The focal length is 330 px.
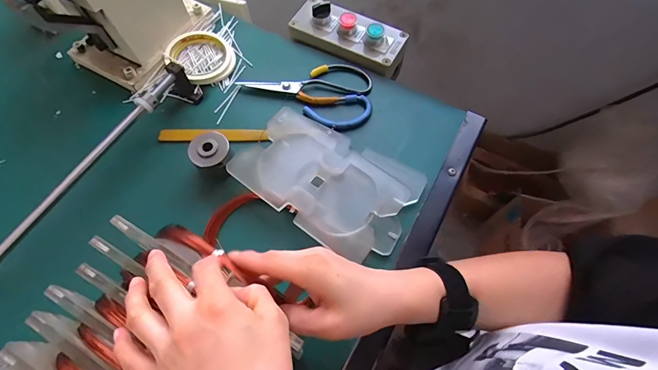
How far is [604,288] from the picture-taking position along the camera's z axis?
0.940ft

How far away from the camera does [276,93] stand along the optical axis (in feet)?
1.528

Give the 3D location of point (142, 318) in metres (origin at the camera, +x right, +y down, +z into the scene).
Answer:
(-0.123, 0.088, 0.221)

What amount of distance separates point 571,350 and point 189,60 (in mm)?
544

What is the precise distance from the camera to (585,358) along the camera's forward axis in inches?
7.93

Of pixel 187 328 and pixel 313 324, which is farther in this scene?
pixel 313 324

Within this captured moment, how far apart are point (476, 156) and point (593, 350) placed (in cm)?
129.4

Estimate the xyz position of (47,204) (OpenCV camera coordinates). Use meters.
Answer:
(-0.317, 0.022, 0.377)

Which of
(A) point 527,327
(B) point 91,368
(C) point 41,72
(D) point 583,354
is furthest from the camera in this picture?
(C) point 41,72

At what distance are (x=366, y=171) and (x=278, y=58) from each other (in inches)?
10.90

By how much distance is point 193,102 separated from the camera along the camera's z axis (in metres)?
0.472

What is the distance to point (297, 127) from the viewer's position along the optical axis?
1.390 ft

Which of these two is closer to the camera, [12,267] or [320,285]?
[320,285]

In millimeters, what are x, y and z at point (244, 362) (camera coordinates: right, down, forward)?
(-50, 104, 197)

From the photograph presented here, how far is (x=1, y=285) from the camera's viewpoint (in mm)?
380

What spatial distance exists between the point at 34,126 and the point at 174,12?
0.825 ft

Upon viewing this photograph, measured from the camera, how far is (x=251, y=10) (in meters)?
1.430

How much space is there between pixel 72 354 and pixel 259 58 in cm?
46.5

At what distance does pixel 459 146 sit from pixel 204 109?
0.353 m

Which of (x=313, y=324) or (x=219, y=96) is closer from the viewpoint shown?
(x=313, y=324)

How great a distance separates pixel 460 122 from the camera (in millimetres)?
454

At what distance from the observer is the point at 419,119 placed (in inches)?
17.92

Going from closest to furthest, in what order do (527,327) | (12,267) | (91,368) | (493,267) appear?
(91,368), (527,327), (493,267), (12,267)
